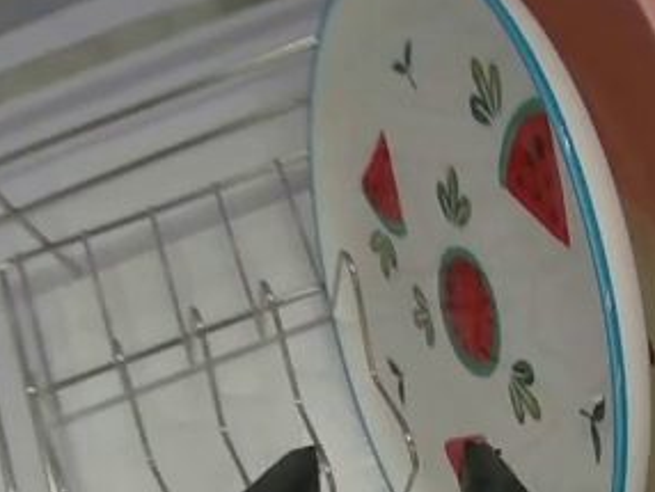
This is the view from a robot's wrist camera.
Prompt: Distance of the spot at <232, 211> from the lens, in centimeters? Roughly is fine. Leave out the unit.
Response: 43

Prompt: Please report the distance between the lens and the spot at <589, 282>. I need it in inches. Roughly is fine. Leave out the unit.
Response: 8

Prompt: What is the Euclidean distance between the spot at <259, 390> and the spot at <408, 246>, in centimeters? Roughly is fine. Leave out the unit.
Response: 11

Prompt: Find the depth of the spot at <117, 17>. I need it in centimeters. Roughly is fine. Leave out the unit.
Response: 48

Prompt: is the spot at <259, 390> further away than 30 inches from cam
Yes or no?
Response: no

